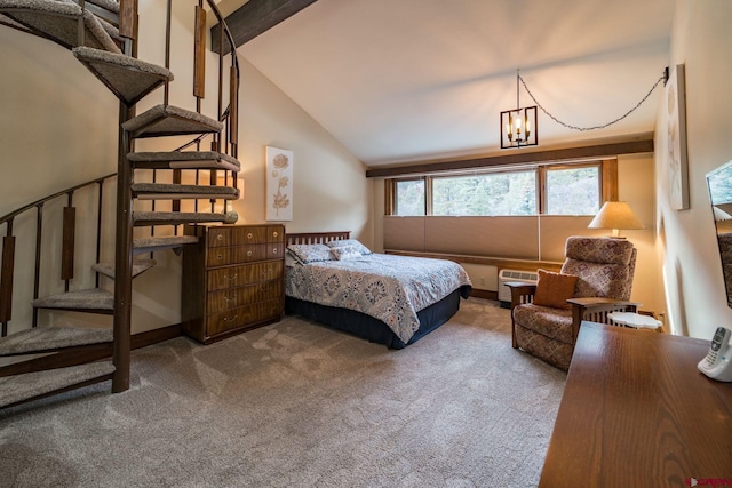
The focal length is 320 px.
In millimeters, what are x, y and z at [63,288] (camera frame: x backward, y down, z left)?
(-2717, 381, 2584)

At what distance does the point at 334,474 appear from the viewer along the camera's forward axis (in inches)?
61.8

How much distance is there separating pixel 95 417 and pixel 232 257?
1727 mm

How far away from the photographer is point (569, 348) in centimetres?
258

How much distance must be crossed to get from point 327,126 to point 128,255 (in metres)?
3.64

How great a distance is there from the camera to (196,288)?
3.31 metres

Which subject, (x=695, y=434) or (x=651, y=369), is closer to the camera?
(x=695, y=434)

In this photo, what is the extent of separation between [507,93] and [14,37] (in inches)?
177

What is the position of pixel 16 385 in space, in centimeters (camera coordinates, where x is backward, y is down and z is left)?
(-200, 89, 220)

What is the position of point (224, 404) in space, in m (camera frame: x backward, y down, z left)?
(-2.18, 1.10, 0.97)

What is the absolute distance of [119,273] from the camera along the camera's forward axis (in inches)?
90.8

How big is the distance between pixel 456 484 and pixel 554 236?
3.92 m

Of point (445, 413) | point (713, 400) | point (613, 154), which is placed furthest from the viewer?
point (613, 154)

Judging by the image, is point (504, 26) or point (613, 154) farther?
point (613, 154)

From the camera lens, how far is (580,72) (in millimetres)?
3191

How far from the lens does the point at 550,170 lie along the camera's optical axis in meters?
4.60

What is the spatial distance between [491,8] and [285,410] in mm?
3547

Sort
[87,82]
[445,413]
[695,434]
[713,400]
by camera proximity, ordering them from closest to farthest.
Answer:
[695,434], [713,400], [445,413], [87,82]

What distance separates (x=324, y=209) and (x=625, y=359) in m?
4.56

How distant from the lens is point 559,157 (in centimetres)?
433

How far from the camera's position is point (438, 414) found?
2.06m

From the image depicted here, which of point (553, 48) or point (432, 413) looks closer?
point (432, 413)

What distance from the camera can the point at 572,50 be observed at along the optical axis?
9.60 feet
